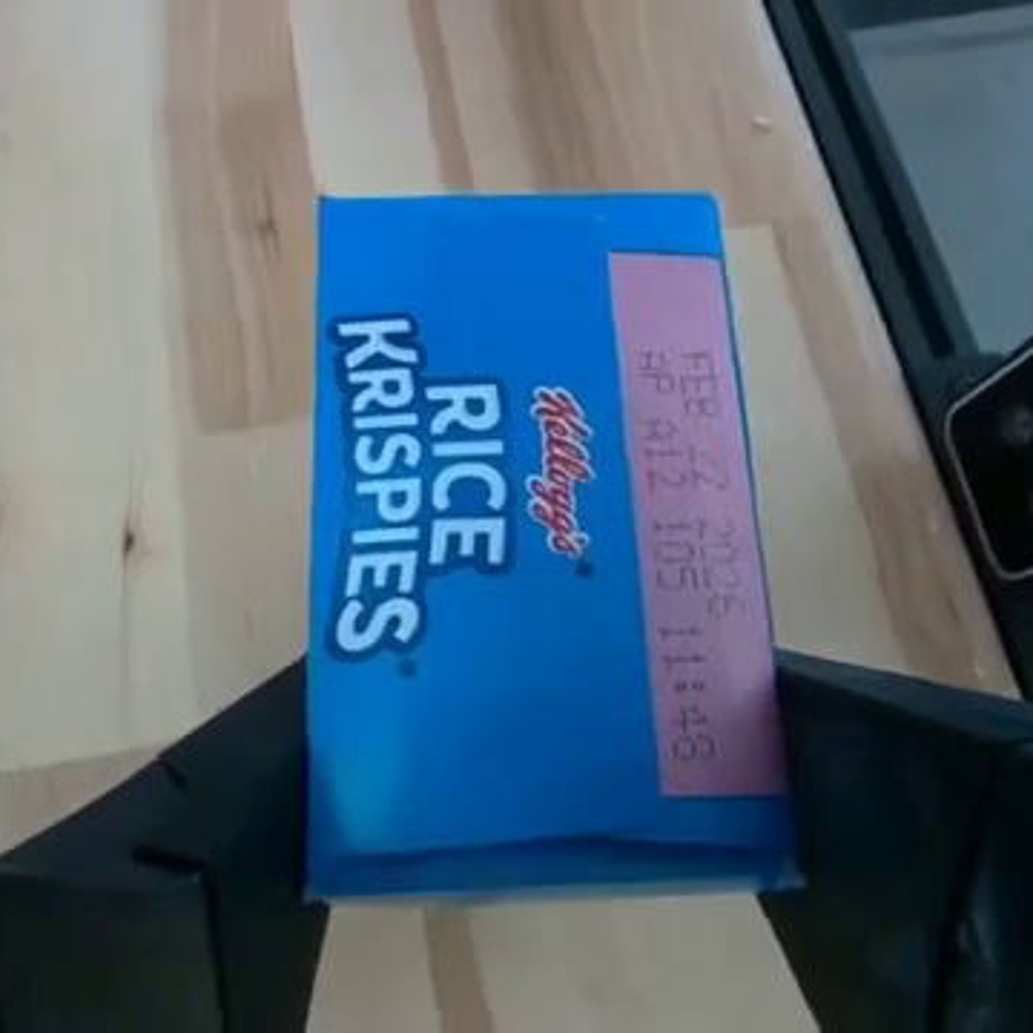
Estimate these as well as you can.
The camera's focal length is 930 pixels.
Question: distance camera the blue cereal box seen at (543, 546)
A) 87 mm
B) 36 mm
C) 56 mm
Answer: A

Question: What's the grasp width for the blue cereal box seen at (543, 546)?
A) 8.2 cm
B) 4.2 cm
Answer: B

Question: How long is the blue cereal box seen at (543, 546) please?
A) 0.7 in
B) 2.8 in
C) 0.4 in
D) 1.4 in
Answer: B

